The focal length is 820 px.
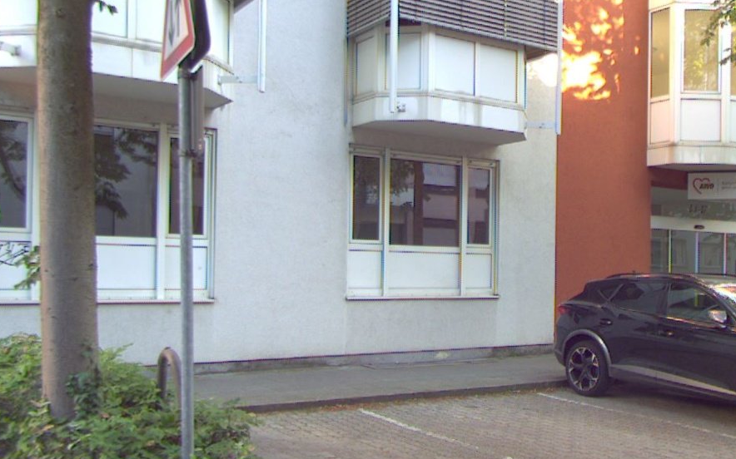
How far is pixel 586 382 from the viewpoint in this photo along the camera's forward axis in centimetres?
1000

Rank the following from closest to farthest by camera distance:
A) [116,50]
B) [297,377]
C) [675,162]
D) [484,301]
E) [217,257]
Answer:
[116,50]
[297,377]
[217,257]
[484,301]
[675,162]

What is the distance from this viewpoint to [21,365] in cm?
498

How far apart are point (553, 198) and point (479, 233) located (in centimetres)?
148

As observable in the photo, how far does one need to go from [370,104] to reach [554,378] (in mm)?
4311

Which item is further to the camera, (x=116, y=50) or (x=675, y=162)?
(x=675, y=162)

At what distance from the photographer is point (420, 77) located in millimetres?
11033

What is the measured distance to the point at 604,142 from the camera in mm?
14762

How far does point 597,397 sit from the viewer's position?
9.42 m

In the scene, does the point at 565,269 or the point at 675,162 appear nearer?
the point at 565,269

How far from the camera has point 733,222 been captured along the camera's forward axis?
687 inches

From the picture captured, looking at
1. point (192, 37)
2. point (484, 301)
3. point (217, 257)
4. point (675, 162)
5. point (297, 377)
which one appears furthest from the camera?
point (675, 162)

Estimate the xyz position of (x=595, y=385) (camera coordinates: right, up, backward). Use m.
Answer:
(2.84, -1.86, -9.94)

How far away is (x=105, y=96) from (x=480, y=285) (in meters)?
6.19

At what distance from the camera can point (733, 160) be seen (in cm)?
1507

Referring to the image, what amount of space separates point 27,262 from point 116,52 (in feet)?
16.9

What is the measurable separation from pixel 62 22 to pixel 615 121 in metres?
12.3

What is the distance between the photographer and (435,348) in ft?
40.8

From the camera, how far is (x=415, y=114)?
11071 mm

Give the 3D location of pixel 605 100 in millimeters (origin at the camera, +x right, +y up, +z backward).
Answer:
(4362, 2269, -14782)

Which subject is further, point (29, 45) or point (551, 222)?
point (551, 222)

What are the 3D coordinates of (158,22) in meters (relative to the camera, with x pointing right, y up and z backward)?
(-1.07, 1.03, -4.39)

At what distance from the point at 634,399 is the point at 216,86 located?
604 centimetres
